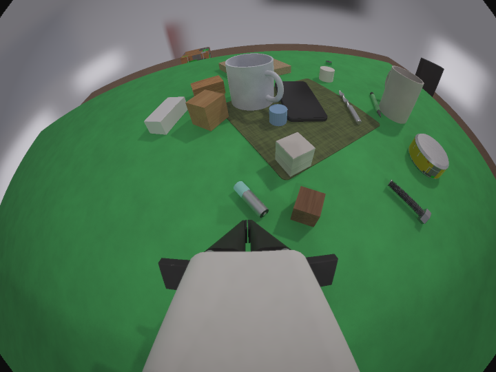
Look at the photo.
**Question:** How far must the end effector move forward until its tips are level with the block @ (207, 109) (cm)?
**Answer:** ~15.1 cm

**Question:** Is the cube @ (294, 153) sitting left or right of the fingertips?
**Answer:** right

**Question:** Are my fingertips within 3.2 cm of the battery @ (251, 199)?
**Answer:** nope

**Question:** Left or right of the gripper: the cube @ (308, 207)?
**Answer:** right

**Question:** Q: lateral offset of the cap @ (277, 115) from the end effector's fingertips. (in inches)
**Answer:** right by 1.9 in

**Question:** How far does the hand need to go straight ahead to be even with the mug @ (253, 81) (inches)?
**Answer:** ~6.7 in

